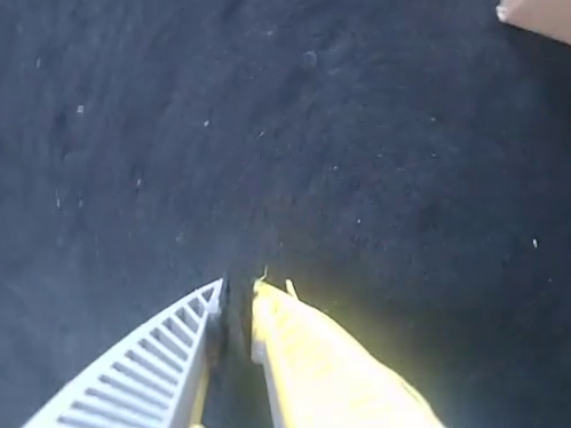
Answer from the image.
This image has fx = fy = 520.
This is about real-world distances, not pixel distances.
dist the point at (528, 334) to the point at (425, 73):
7.4 centimetres
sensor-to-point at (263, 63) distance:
14.3 centimetres
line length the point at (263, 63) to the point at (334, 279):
6.2 centimetres
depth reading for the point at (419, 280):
13.8 centimetres
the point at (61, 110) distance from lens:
14.2 centimetres
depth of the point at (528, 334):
13.7 centimetres
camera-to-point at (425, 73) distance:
14.3 centimetres
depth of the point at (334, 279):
13.8 centimetres
